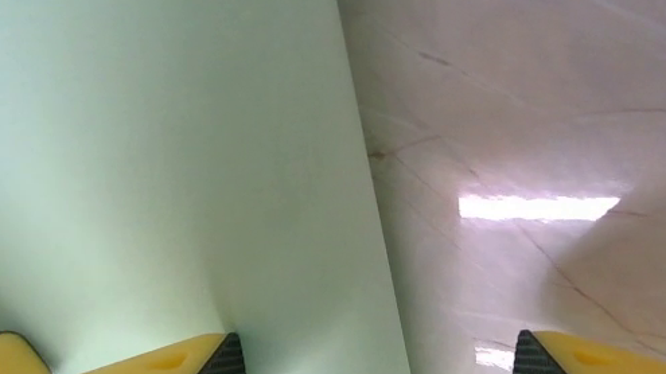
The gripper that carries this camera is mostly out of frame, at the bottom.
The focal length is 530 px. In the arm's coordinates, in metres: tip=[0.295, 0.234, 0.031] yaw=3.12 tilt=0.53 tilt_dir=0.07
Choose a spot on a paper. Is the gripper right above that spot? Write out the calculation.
Paper: pixel (133, 104)
Where the gripper would land: (430, 284)
Offset right in the image ≈ -0.056 m
Offset up in the image ≈ 0.037 m
Image right, in the arm's axes = (cos(yaw), sin(yaw)) = (cos(3.12), sin(3.12)) = (-1.000, 0.022)
Image up, in the arm's axes = (-sin(yaw), cos(yaw)) = (-0.022, -1.000)
Move = offset right × image right + offset up × image up = -0.056 × (-1.000, 0.022) + 0.037 × (-0.022, -1.000) = (0.055, -0.038) m
Target = tip + move = (0.295, 0.234) + (0.055, -0.038) = (0.350, 0.196) m
Distance to move = √(0.055² + (-0.038)²) = 0.067 m
Lined up (within 0.02 m)? 0.067 ≥ 0.02, so no
